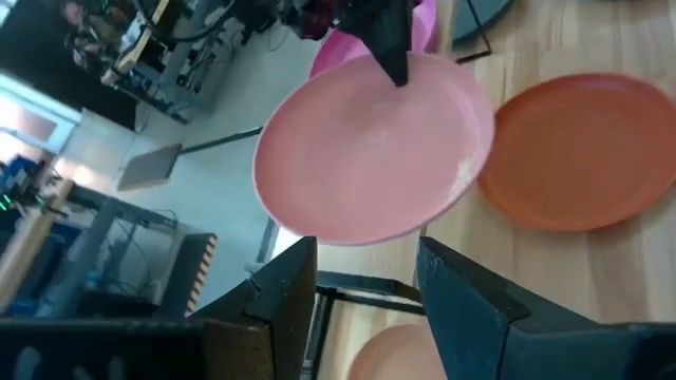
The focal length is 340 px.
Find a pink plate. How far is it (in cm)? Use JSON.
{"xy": [372, 151], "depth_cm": 30.8}
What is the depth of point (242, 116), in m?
3.019
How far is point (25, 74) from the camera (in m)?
3.377
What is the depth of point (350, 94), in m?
0.337
